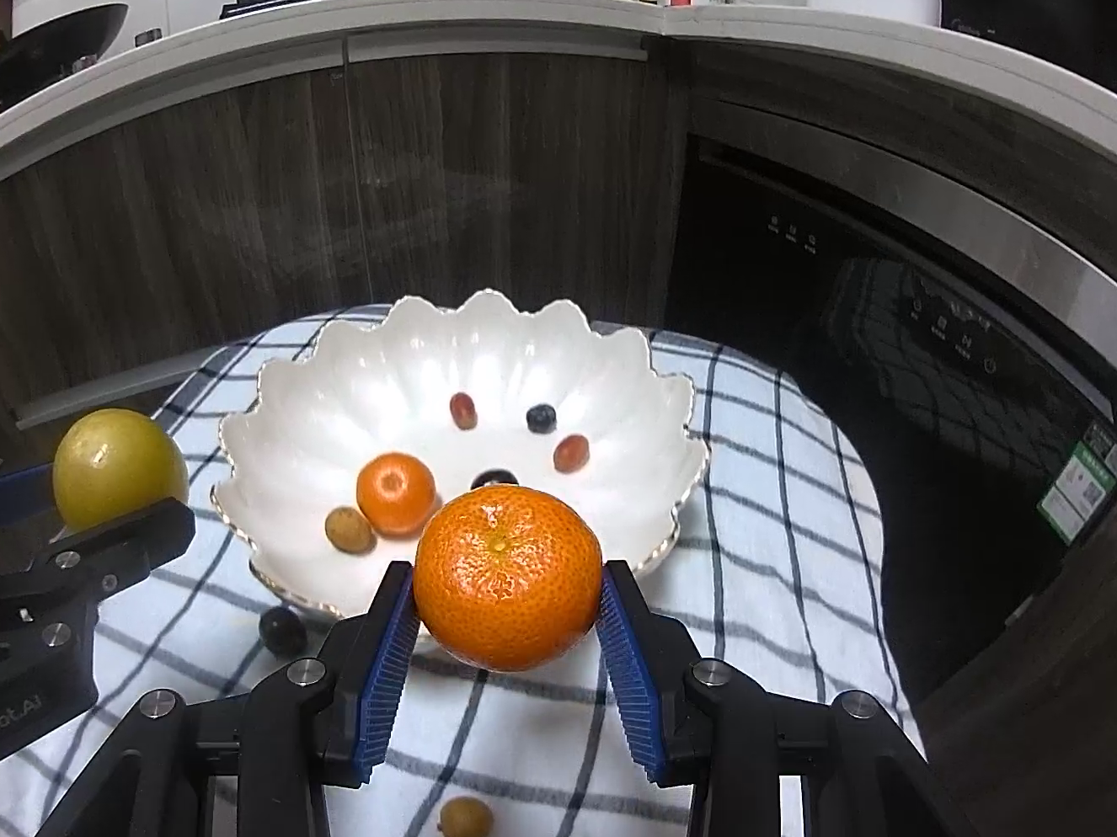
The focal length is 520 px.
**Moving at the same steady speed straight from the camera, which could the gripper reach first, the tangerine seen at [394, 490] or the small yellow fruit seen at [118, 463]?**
the small yellow fruit

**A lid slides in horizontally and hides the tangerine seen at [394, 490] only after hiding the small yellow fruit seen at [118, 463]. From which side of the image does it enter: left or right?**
left

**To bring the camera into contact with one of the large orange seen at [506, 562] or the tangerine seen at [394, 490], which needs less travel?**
the large orange

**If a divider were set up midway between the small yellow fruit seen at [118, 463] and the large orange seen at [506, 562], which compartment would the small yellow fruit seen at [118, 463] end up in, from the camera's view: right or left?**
left

